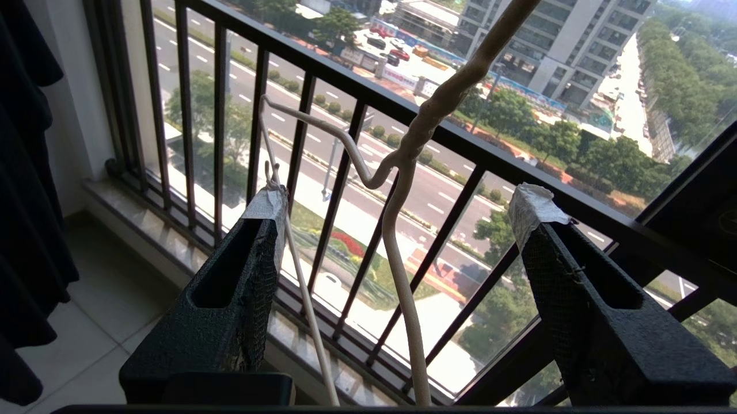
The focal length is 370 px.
Seen from the camera, pixel (381, 395) lies at a depth of one thousand sixty-four millimetres.
